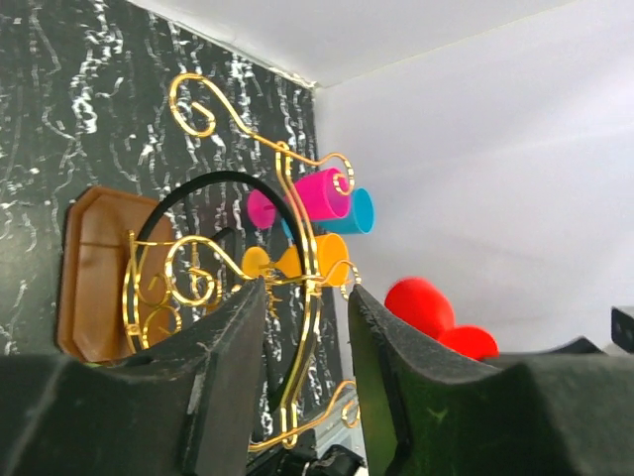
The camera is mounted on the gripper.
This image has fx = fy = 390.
So which is further, pixel column 174, row 68 or pixel column 510, row 41?

pixel column 510, row 41

How much further away from here is pixel column 569, row 337 than pixel column 27, row 227?

265 mm

depth from camera for pixel column 379, row 276

875 mm

What's the camera depth reading for pixel column 506, row 205?

727 mm

How long would a straight line from pixel column 506, row 205 to pixel column 379, row 276 be?

298 mm

How far from the camera would you say pixel column 282, row 63 is?

817 mm

